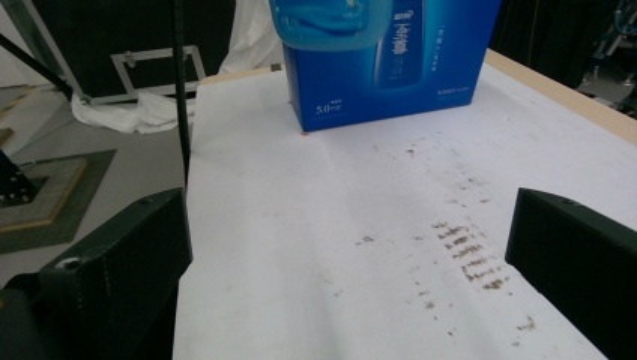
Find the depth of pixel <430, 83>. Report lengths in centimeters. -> About 42 centimeters.
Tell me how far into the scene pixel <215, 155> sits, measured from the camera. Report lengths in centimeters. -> About 40 centimeters.
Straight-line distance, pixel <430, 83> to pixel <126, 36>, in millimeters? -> About 1687 millimeters.
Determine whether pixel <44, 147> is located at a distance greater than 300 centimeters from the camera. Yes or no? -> No.
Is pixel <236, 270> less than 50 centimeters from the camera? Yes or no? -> Yes.
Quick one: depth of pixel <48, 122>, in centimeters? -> About 185 centimeters.
